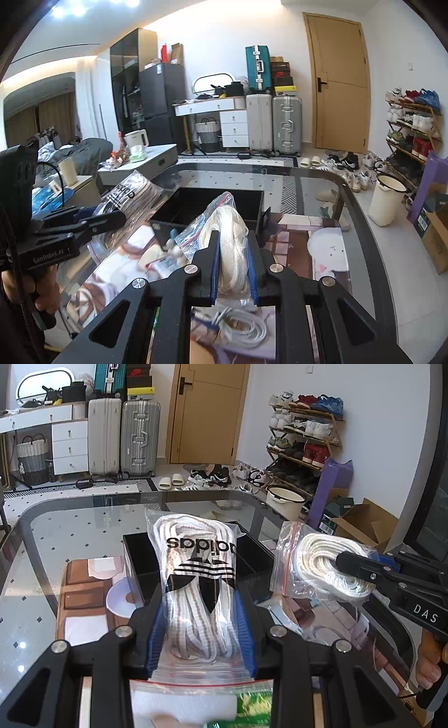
Q: So how much further back is the spot at pixel [112, 374] than the green packet at [253, 707], then? A rough figure will do.
A: 1.1 meters
Q: So how much further back is the spot at pixel [170, 389] than the spot at pixel [264, 598], then? A rough figure will do.
A: 1.6 meters
Q: So how much further back is the spot at pixel [230, 440] than the spot at pixel [90, 366], then? A rough figure will do.
A: 1.3 meters
Q: What's the camera's distance to the spot at pixel [29, 457]? A rough figure will do.
A: 1.3 meters
